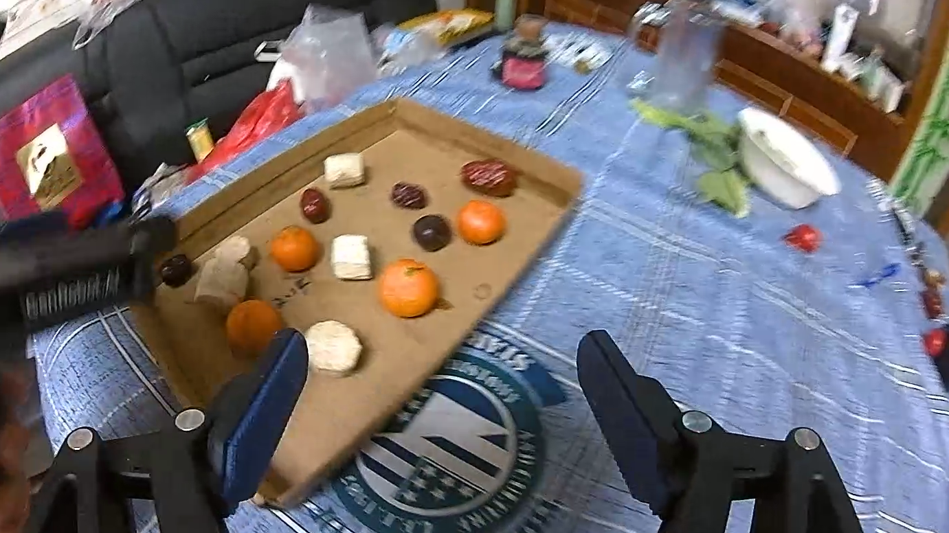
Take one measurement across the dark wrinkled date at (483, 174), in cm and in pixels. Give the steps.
Actual size ≈ 4.6 cm
Endpoints: (462, 167), (515, 185)
Size in pixels = sqrt((515 - 462)^2 + (185 - 167)^2) = 56 px
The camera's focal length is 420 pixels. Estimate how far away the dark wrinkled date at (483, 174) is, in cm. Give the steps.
Depth = focal length * actual size / size in pixels = 420 * 4.6 / 56 = 34.5 cm
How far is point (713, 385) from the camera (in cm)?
22.1
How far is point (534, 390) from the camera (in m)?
0.228
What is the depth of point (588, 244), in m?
0.316
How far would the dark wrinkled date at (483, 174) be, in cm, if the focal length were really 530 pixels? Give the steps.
Depth = focal length * actual size / size in pixels = 530 * 4.6 / 56 = 43.5 cm
